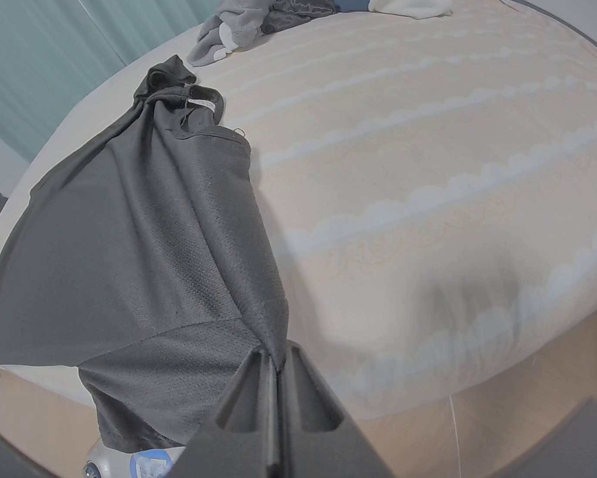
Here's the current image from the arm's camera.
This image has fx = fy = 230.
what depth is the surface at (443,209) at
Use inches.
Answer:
approx. 4.7 in
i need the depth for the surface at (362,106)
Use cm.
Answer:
approx. 17.5 cm
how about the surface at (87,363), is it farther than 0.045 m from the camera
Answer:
yes
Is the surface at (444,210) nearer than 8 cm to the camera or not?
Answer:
no
